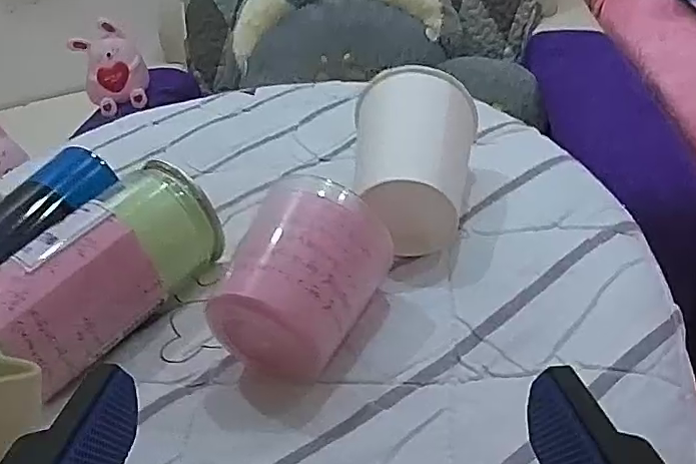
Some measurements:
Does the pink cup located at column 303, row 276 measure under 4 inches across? yes
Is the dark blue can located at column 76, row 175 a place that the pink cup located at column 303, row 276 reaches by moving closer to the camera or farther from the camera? farther
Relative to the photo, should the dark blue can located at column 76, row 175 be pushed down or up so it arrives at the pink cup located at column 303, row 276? down
